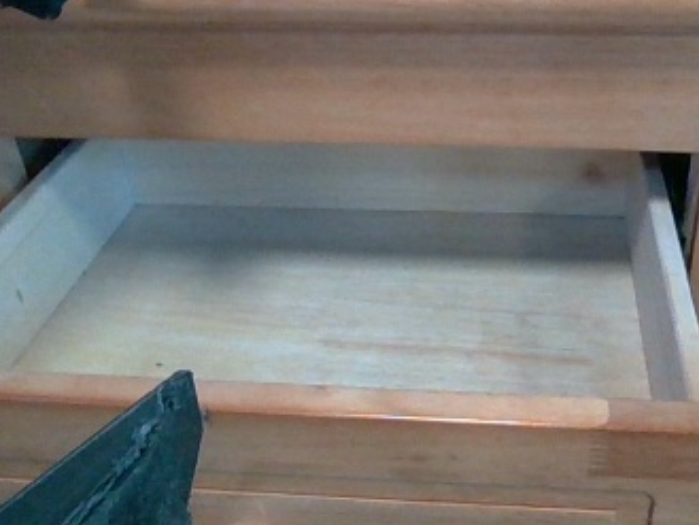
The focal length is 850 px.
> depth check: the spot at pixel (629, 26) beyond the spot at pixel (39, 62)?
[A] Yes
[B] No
[B] No
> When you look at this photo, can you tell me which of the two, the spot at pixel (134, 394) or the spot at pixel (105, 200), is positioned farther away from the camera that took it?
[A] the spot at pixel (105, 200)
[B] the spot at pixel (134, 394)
[A] the spot at pixel (105, 200)
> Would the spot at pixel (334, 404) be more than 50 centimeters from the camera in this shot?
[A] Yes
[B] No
[B] No
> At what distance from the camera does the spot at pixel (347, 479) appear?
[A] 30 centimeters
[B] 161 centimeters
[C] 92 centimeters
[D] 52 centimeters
[A] 30 centimeters
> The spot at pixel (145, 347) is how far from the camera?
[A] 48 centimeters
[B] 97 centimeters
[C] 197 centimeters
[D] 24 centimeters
[A] 48 centimeters
